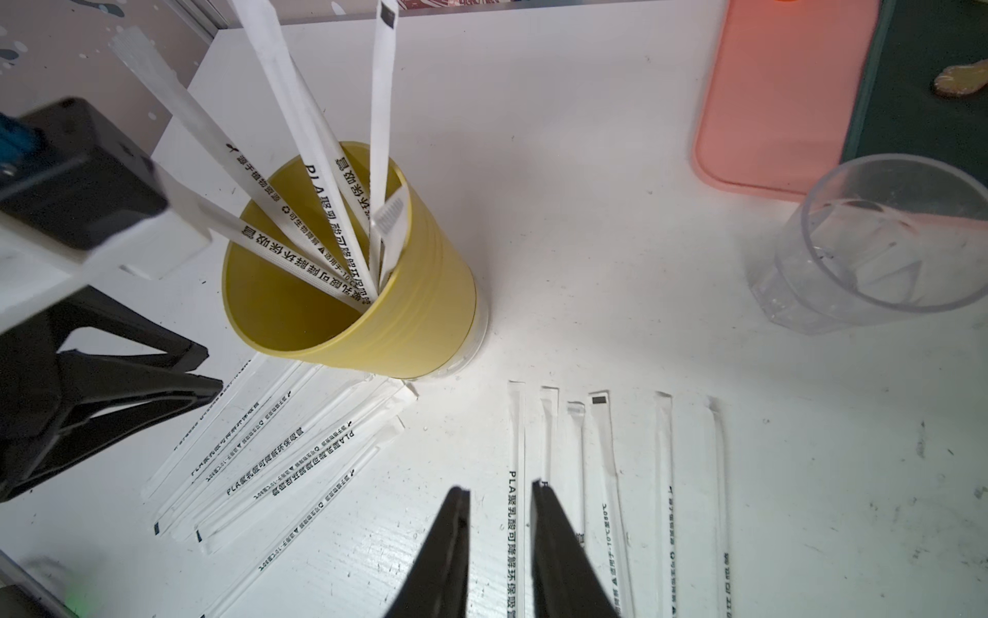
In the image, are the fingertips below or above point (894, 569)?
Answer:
Above
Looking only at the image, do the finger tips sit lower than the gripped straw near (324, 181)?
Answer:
Yes
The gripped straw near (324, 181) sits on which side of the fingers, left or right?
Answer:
Left
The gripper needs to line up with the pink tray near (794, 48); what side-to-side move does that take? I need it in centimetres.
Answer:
Right by 26.5 centimetres
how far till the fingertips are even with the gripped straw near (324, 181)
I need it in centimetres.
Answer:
10.4 centimetres
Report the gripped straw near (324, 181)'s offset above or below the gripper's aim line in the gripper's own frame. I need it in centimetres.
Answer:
Up by 6.4 centimetres
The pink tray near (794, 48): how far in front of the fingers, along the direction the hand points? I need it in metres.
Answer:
0.314 metres
